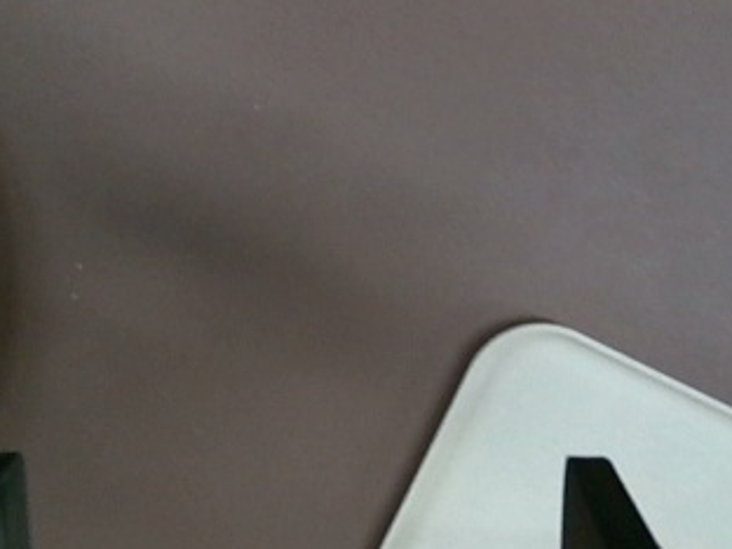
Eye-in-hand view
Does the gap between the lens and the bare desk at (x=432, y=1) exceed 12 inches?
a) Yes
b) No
a)
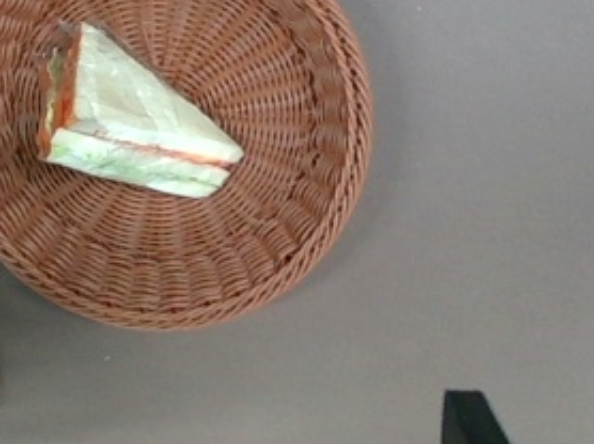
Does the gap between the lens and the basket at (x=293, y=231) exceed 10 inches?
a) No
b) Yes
b)
